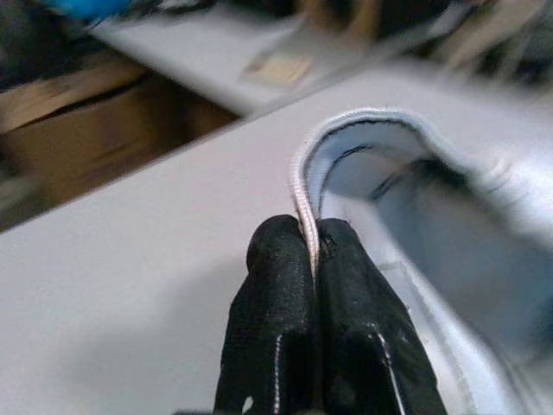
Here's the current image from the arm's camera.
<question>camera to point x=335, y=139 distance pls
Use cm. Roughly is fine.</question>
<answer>10</answer>
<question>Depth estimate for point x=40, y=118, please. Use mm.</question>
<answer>932</answer>
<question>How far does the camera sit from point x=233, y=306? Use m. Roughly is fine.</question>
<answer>0.07</answer>
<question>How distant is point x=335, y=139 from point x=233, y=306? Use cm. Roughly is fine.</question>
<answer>6</answer>
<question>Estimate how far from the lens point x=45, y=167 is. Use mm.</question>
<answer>972</answer>
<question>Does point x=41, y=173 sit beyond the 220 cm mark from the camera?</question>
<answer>no</answer>
